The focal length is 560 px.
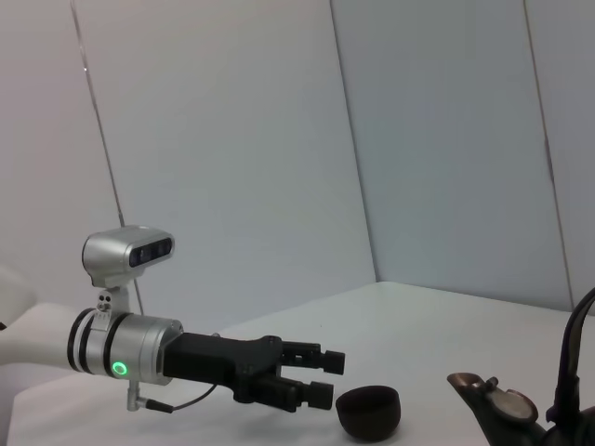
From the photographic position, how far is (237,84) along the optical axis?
0.862 metres

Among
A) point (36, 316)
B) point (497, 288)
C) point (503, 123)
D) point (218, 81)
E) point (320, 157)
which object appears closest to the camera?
point (36, 316)

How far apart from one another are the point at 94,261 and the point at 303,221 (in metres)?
0.489

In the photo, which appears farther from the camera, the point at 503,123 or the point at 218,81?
the point at 218,81

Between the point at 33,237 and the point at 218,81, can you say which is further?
the point at 218,81

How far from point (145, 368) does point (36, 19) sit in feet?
1.706

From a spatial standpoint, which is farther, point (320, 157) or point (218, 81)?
point (320, 157)

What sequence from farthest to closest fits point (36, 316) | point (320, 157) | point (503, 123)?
point (320, 157) > point (503, 123) > point (36, 316)

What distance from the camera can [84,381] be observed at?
73.3 cm

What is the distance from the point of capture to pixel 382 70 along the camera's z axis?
85.4cm

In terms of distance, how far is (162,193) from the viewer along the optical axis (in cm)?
81.8

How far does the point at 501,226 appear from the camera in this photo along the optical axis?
2.373 feet

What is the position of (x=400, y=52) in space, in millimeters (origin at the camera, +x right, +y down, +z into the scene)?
(139, -247, 812)

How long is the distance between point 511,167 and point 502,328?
194 mm

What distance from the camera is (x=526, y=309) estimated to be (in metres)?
0.693

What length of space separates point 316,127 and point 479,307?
1.270ft

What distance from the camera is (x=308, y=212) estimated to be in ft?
3.036

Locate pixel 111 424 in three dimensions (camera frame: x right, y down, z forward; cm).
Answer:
(-19.4, 20.2, 57.2)

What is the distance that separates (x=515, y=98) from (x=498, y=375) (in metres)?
0.326

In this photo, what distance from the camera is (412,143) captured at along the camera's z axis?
0.833 metres

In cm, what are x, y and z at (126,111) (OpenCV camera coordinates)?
(-24.7, -15.8, 79.2)

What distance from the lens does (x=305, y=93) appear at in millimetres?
913
